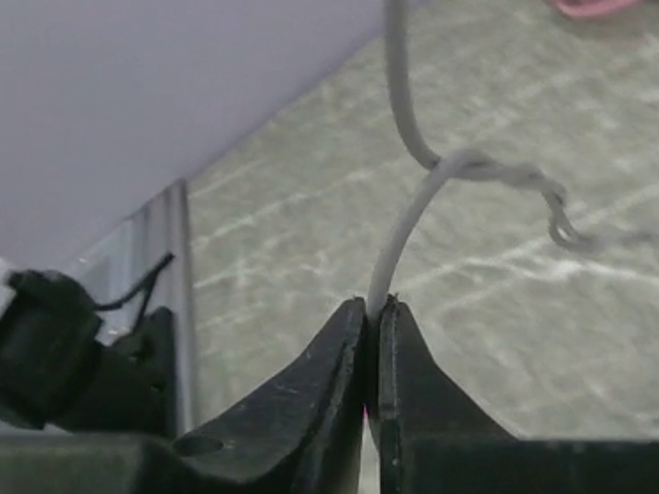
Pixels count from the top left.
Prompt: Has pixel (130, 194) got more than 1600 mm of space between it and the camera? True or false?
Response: False

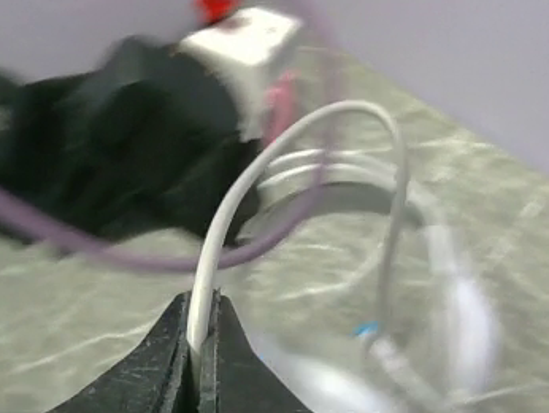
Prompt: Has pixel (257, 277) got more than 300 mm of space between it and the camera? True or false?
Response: True

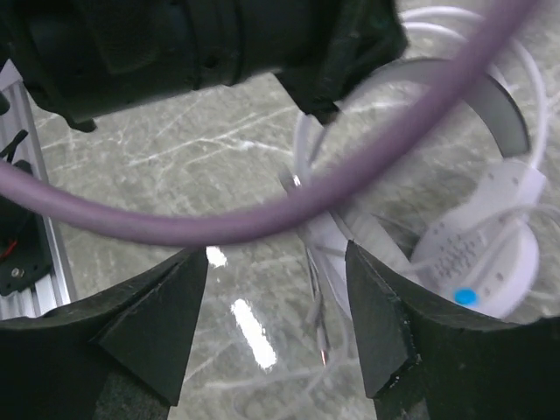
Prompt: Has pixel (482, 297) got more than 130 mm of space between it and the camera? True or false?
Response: True

